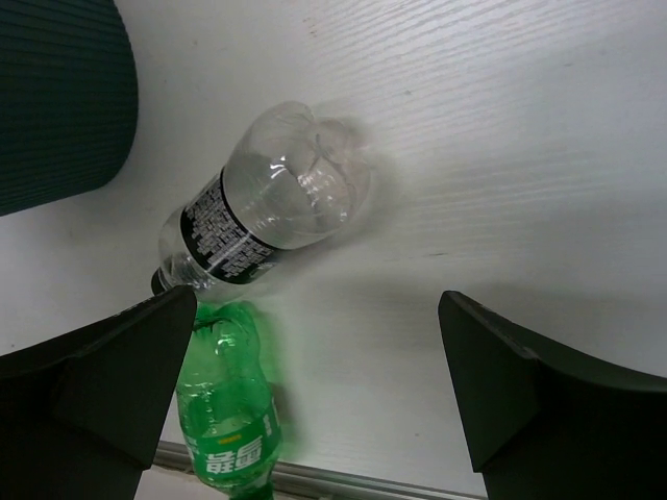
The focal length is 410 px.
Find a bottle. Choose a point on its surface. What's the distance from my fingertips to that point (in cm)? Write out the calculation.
Where the fingertips would meet: pixel (316, 301), depth ≈ 14.9 cm
Bottle: pixel (293, 181), depth ≈ 17.9 cm
Forward = object depth - fingertip depth = 17.9 - 14.9 = 3.0 cm
Right of the fingertips ≈ -1.1 cm
Down from the fingertips ≈ -4.9 cm
Straight-line distance = √(forward² + right² + down²) = √(3.0² + (-1.1)² + (-4.9)²) = 5.8 cm
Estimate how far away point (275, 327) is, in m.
0.277
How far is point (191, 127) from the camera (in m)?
0.253
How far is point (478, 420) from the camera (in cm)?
11.2
